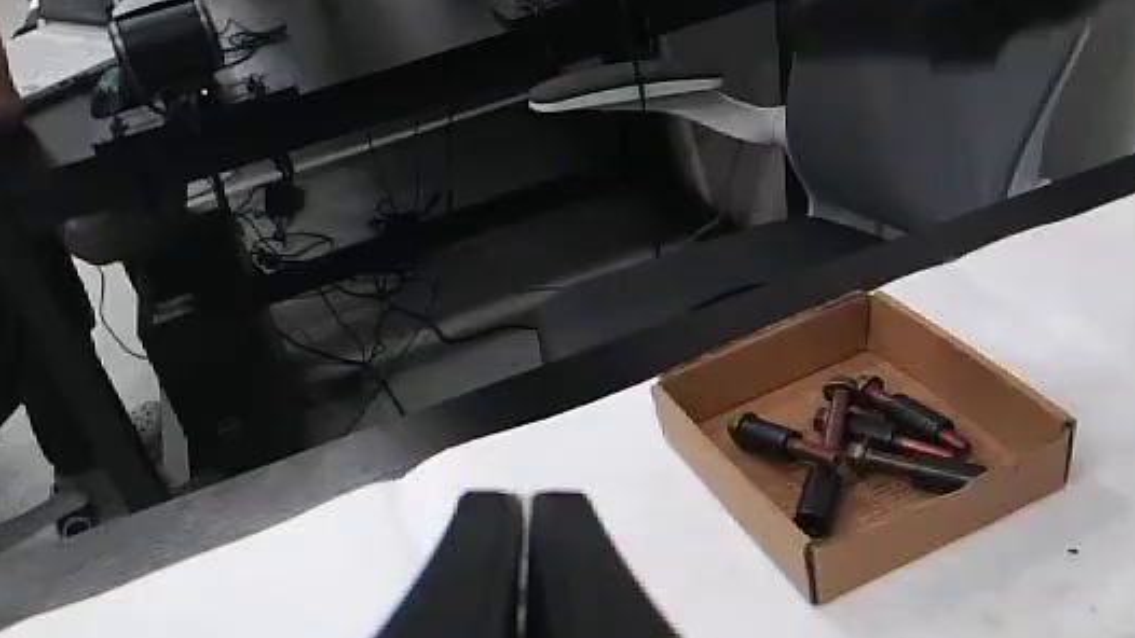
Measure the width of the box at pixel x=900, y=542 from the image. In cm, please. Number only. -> 15.9
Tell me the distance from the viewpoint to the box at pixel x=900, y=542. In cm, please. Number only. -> 50.0
